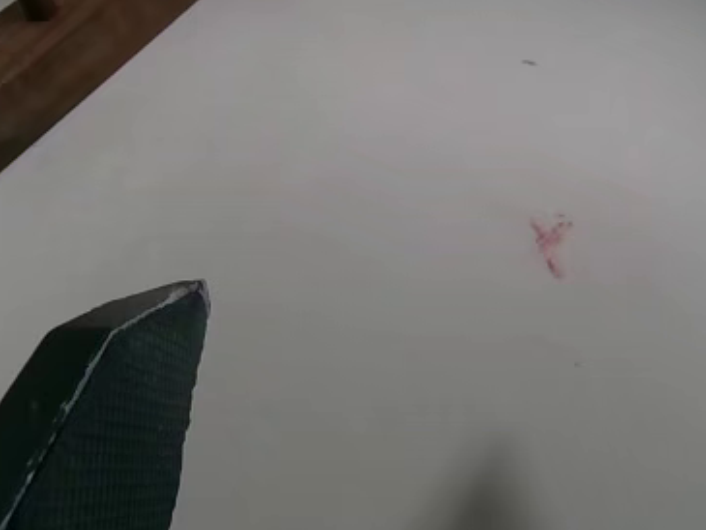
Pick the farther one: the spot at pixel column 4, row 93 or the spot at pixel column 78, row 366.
The spot at pixel column 4, row 93 is further.

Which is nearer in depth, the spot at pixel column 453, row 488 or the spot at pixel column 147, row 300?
the spot at pixel column 147, row 300

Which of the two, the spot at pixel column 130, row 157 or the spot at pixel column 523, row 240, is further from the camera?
It would be the spot at pixel column 130, row 157.

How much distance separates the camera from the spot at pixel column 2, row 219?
Roughly 186 mm.

